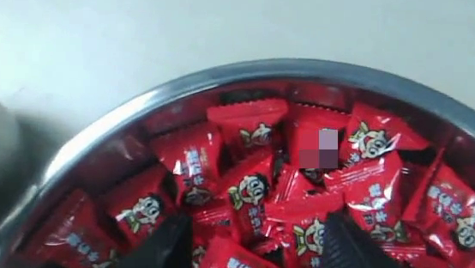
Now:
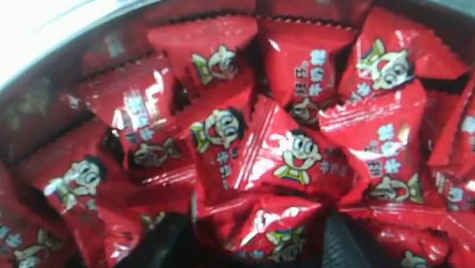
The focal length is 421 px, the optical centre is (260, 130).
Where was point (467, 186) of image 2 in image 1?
[430, 238]
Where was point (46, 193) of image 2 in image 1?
[118, 219]
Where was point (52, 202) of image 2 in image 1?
[122, 226]
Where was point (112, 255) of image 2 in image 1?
out of view
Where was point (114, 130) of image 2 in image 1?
[174, 175]
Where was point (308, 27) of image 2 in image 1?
[321, 111]
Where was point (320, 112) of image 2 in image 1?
[325, 174]
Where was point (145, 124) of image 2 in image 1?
[198, 173]
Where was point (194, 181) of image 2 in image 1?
[228, 221]
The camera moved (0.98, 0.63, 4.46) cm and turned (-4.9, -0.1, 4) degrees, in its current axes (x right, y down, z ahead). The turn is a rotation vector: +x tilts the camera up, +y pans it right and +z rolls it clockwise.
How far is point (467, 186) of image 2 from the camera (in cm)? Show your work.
Match in image 1: (430, 238)
Lens distortion: small
Corrected for the turn = (430, 238) rotated by (4.9, 0.1, -4) degrees = (434, 189)
Parallax in x = 434 - 467 = -33 px
Pixels from centre = 434 - 260 = 174 px
Depth = (focal length * move right - pixels from centre * move ahead) / parallax = (421 * 0.98 - 174 * 4.46) / (-33) = (412.58 - 776.04) / (-33) = -363.46 / (-33) = 11.0 cm
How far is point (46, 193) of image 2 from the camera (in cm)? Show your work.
Match in image 1: (118, 219)
Lens distortion: small
Corrected for the turn = (118, 219) rotated by (4.9, 0.1, -4) degrees = (126, 191)
Parallax in x = 126 - 46 = 80 px
Pixels from centre = 126 - 260 = -134 px
Depth = (focal length * move right - pixels from centre * move ahead) / parallax = (421 * 0.98 - (-134) * 4.46) / 80 = (412.58 - (-597.64)) / 80 = 1010.22 / 80 = 12.6 cm
